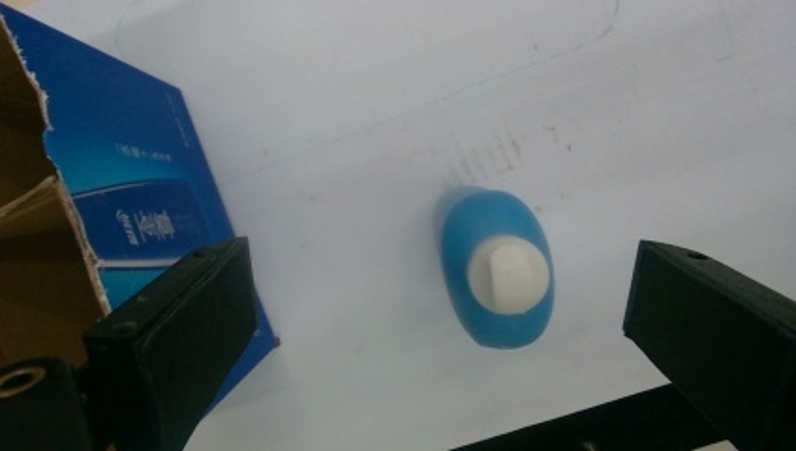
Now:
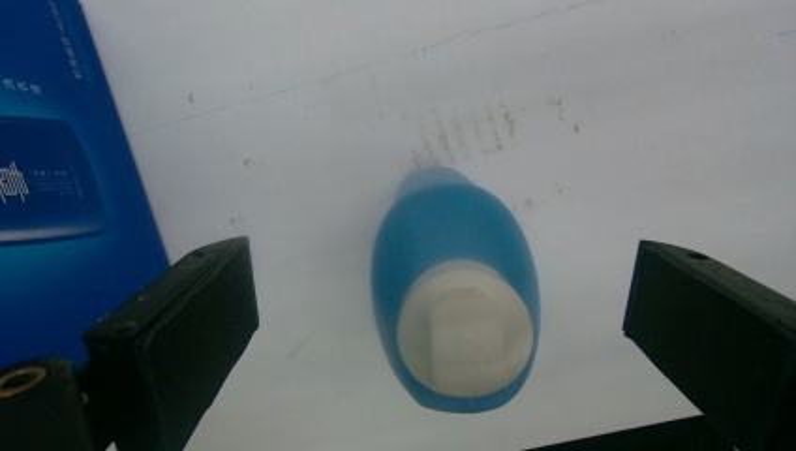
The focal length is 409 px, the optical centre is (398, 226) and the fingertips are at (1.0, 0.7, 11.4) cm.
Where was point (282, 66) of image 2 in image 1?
[335, 122]
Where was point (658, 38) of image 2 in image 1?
[624, 72]
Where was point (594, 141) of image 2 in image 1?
[584, 156]
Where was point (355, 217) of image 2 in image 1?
[403, 233]
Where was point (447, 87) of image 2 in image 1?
[464, 125]
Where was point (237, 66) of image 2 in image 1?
[300, 125]
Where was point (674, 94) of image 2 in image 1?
[644, 114]
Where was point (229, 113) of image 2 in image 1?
[297, 161]
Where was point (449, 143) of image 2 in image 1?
[470, 168]
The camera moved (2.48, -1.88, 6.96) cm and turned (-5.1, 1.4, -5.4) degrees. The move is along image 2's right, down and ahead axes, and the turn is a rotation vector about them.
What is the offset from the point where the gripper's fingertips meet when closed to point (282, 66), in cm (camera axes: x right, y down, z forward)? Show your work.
Same point in image 1: (335, 122)
Lens distortion: small
Corrected for the turn = (335, 122) rotated by (5.1, -1.4, 5.4) degrees = (335, 76)
Shift in x = 335 − 282 = 53 px
Pixels from centre = 335 − 398 = -63 px
Depth = (focal length × move right − pixels from centre × move ahead) / shift = (409 × 2.48 − (-63) × 6.96) / 53 = (1014.32 − (-438.48)) / 53 = 1452.8 / 53 = 27.4 cm
Right of the camera = (x − centre x) × depth / focal length = (282 − 398) × 27.4 / 409 = -7.8 cm
Down from the camera = (y − centre y) × depth / focal length = (66 − 226) × 27.4 / 409 = -10.7 cm
From the fingertips = (right, down, depth) − fingertips = (-7.8, -10.7, 27.4) − (1.0, 0.7, 11.4) = (-8.8, -11.4, 16.0) cm
Would closing now pinch that exact spot? no
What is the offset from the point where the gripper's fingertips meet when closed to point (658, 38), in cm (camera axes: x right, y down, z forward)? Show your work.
Same point in image 1: (624, 72)
Lens distortion: small
Corrected for the turn = (624, 72) rotated by (5.1, -1.4, 5.4) degrees = (634, 54)
Shift in x = 634 − 658 = -24 px
Pixels from centre = 634 − 398 = 236 px
Depth = (focal length × move right − pixels from centre × move ahead) / shift = (409 × 2.48 − 236 × 6.96) / (-24) = (1014.32 − 1642.56) / (-24) = -628.24 / (-24) = 26.2 cm
Right of the camera ≈ 16.8 cm
Down from the camera ≈ -12.2 cm
From the fingertips = (right, down, depth) − fingertips = (16.8, -12.2, 26.2) − (1.0, 0.7, 11.4) = (15.8, -12.9, 14.8) cm
Would closing now pinch that exact spot? no
